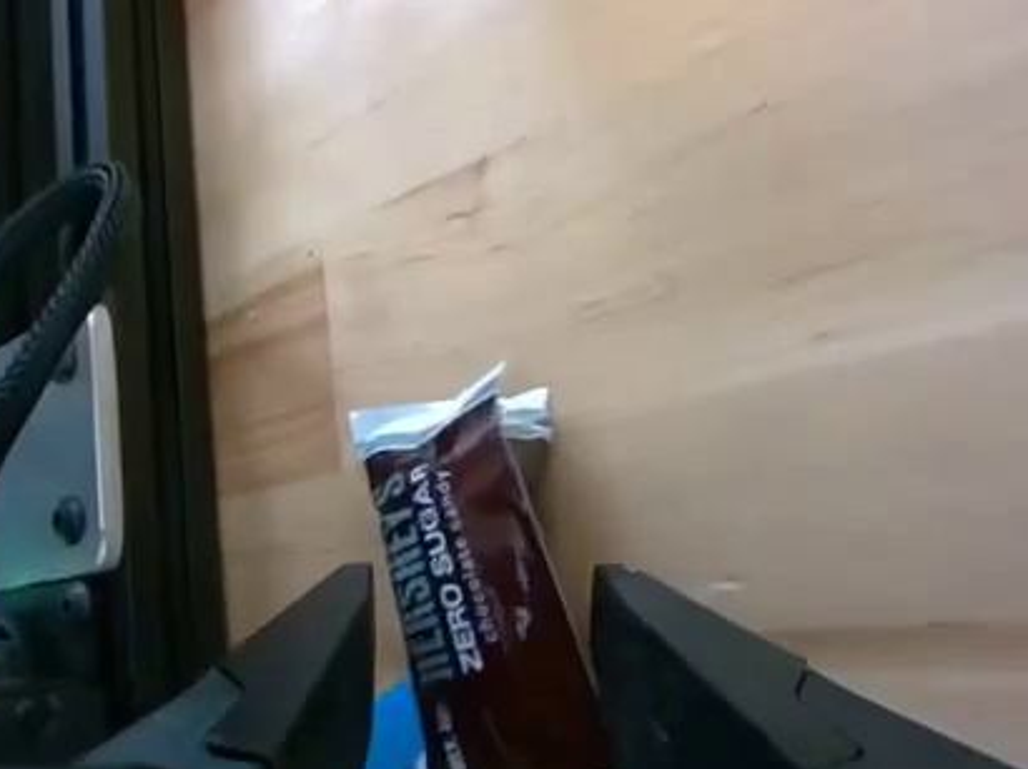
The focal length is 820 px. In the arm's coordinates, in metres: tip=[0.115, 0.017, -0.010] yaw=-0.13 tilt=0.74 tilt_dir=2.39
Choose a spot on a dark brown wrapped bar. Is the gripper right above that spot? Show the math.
Dark brown wrapped bar: at (467, 602)
Spot straight below the gripper: (488, 599)
Offset right in the picture ≈ -0.002 m
Offset up in the picture ≈ 0.000 m
Picture right, in the arm's axes = (cos(yaw), sin(yaw)) = (cos(-0.13), sin(-0.13)) = (0.992, -0.130)
Picture up, in the arm's axes = (-sin(yaw), cos(yaw)) = (0.130, 0.992)
Move = offset right * picture right + offset up * picture up = -0.002 * (0.992, -0.130) + 0.000 * (0.130, 0.992) = (-0.002, 0.000) m
New position = tip + move = (0.115, 0.017) + (-0.002, 0.000) = (0.113, 0.017) m
Length of the move = sqrt((-0.002)^2 + 0.000^2) = 0.002 m
Lined up (within 0.02 m)? 0.002 < 0.02, so yes
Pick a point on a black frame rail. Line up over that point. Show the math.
Black frame rail: at (146, 376)
Spot straight below the gripper: (488, 599)
Offset right in the picture ≈ -0.073 m
Offset up in the picture ≈ 0.037 m
Picture right, in the arm's axes = (cos(yaw), sin(yaw)) = (cos(-0.13), sin(-0.13)) = (0.992, -0.130)
Picture up, in the arm's axes = (-sin(yaw), cos(yaw)) = (0.130, 0.992)
Move = offset right * picture right + offset up * picture up = -0.073 * (0.992, -0.130) + 0.037 * (0.130, 0.992) = (-0.068, 0.046) m
New position = tip + move = (0.115, 0.017) + (-0.068, 0.046) = (0.047, 0.063) m
Length of the move = sqrt((-0.068)^2 + 0.046^2) = 0.082 m
Lined up to begin with (within 0.02 m)? 0.082 >= 0.02, so no
